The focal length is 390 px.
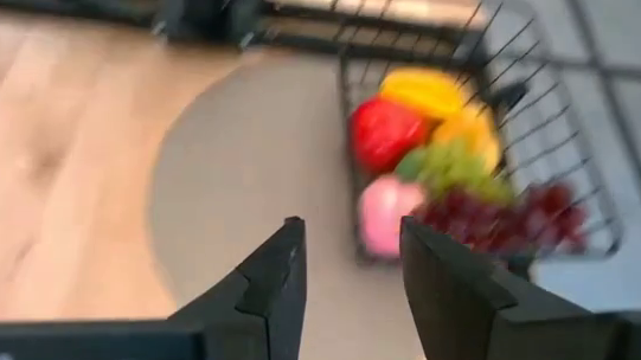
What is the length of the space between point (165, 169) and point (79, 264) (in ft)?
0.396

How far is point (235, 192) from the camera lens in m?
0.411

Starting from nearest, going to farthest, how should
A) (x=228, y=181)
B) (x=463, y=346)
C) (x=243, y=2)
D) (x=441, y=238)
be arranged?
(x=463, y=346), (x=441, y=238), (x=228, y=181), (x=243, y=2)

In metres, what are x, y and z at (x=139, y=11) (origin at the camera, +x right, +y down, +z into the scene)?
(-0.226, -0.210, 0.466)

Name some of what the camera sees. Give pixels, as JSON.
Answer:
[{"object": "basket", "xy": [497, 55]}]

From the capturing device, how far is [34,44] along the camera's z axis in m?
0.453

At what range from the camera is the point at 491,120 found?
49.0 centimetres

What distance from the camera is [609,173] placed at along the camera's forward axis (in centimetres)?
158.2

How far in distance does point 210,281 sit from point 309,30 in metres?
0.350

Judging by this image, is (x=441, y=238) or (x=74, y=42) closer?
(x=441, y=238)

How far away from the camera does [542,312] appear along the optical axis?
59 millimetres

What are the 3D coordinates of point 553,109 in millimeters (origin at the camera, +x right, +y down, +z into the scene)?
(980, -297, 1591)

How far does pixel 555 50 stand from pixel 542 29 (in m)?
0.141

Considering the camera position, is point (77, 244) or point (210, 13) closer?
point (77, 244)

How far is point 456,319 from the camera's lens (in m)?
0.072

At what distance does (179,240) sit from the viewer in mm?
380

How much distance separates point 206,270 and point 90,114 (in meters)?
0.227

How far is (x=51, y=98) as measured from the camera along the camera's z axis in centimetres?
42.6
